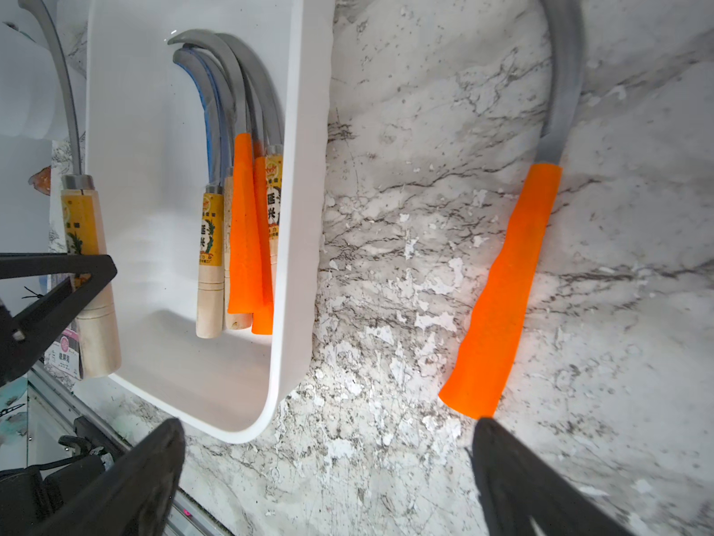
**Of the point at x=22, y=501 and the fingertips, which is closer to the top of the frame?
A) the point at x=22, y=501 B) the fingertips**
B

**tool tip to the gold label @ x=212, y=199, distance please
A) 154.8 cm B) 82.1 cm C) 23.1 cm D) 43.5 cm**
C

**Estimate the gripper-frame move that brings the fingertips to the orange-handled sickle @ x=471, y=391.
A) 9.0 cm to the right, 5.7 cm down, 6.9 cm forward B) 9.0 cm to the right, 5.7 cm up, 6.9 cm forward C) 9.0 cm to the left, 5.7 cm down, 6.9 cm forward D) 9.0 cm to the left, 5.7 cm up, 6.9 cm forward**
A

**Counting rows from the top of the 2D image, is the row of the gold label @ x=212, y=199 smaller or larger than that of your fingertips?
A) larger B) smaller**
B

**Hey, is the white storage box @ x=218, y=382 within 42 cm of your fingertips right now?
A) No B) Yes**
B

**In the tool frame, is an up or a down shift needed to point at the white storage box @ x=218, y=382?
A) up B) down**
B

